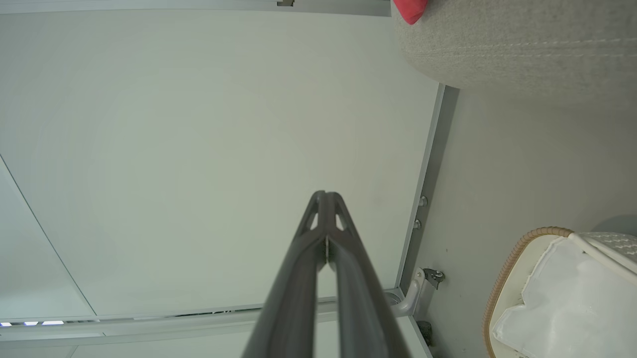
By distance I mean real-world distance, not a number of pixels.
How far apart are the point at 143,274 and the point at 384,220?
33.27 inches

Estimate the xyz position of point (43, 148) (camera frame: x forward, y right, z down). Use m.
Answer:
(0.596, -0.707, -0.077)

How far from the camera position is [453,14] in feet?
0.68

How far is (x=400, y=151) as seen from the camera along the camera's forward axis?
715 mm

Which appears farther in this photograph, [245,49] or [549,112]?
[245,49]

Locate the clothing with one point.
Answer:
[410,8]

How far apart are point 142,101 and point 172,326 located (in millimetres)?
803

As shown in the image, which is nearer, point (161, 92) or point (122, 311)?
point (161, 92)

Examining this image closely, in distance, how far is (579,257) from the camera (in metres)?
0.33

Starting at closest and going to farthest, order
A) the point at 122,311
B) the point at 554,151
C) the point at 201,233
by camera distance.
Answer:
the point at 554,151 < the point at 201,233 < the point at 122,311

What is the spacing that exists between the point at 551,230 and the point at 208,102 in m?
0.69

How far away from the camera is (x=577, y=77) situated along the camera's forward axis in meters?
0.14

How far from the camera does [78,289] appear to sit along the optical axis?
2.661 feet

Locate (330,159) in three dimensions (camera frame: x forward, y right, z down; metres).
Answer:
(0.703, 0.039, -0.055)

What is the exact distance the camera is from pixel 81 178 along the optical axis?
64.5 centimetres

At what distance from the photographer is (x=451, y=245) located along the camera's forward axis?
0.74 metres

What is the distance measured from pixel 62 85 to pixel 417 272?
1098 millimetres

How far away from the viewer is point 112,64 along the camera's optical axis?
538mm
